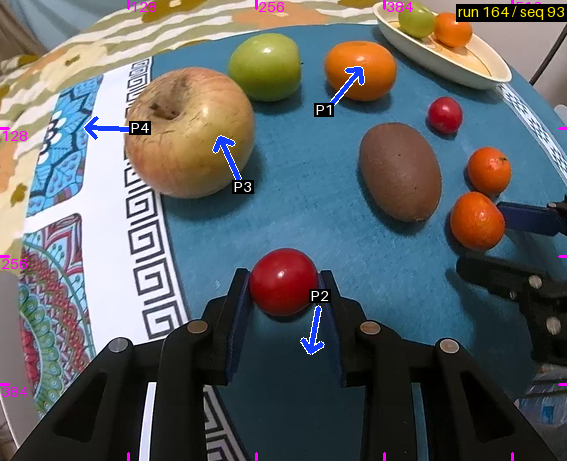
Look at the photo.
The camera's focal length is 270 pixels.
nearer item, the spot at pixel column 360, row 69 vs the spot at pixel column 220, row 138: The spot at pixel column 220, row 138.
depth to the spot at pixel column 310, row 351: 12.0 cm.
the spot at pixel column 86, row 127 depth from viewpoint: 17.8 cm.
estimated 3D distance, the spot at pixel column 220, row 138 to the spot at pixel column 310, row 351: 10.8 cm.
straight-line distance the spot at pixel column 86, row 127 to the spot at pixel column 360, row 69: 23.5 cm.
